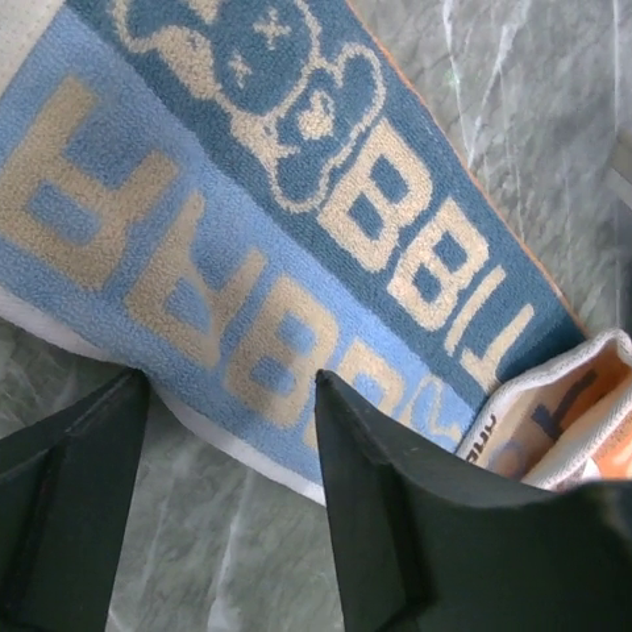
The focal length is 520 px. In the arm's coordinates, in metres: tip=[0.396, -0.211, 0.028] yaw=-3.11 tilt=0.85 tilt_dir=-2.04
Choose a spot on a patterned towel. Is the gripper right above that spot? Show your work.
Patterned towel: pixel (206, 194)
Spot straight below the gripper: (220, 375)
Offset right in the picture ≈ -0.006 m
Offset up in the picture ≈ 0.052 m
Picture right, in the arm's axes = (cos(yaw), sin(yaw)) = (cos(-3.11), sin(-3.11)) = (-1.000, -0.032)
Picture up, in the arm's axes = (-sin(yaw), cos(yaw)) = (0.032, -1.000)
Move = offset right × picture right + offset up × picture up = -0.006 × (-1.000, -0.032) + 0.052 × (0.032, -1.000) = (0.008, -0.052) m
New position = tip + move = (0.396, -0.211) + (0.008, -0.052) = (0.404, -0.263) m
Distance to move = √(0.008² + (-0.052)²) = 0.053 m
Lined up (within 0.02 m)? 0.053 ≥ 0.02, so no
